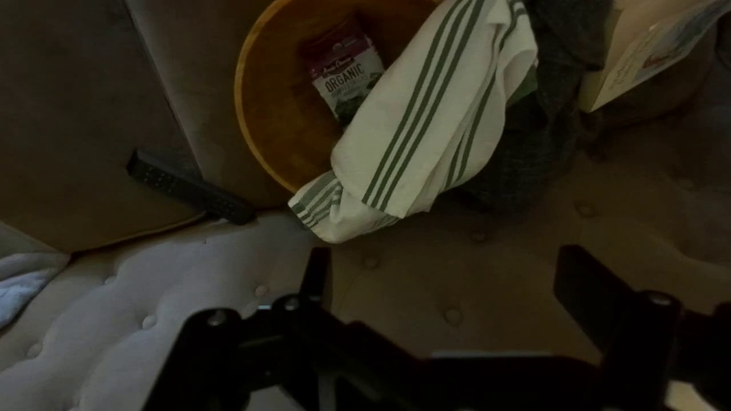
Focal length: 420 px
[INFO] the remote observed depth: 62.3 cm
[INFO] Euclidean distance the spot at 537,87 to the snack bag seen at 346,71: 22.7 cm
